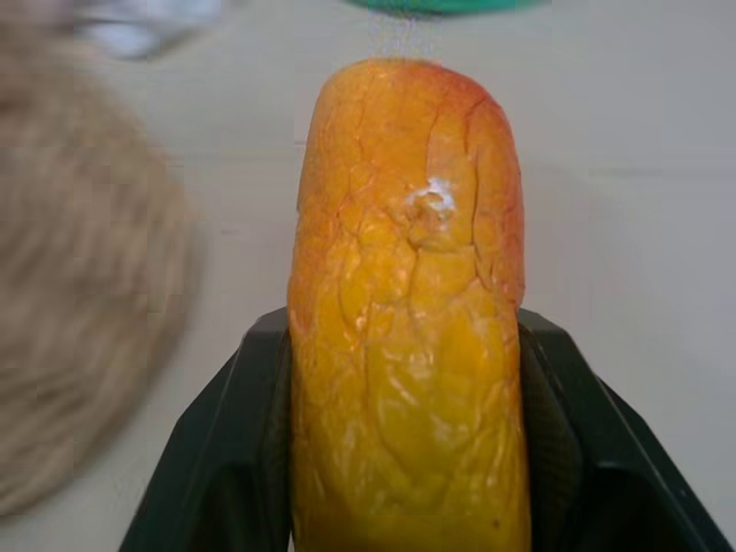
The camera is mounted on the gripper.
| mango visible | Y |
